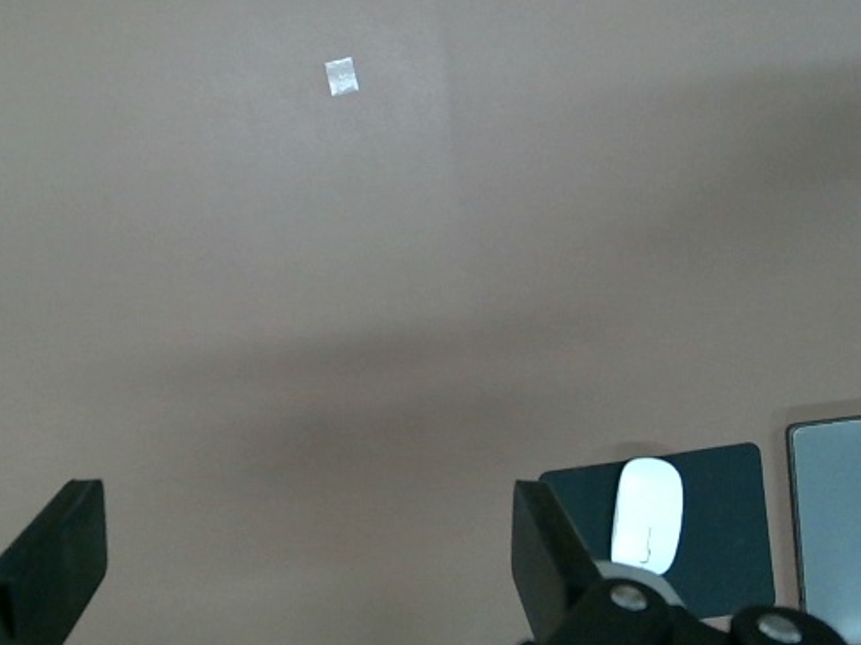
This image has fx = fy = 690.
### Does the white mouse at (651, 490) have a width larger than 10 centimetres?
No

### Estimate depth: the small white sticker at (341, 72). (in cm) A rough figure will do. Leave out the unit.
61

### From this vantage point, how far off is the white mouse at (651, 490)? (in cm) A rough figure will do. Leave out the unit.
62

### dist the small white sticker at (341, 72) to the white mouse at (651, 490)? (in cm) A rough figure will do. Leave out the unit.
47

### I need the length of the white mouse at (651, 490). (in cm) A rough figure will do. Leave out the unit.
10

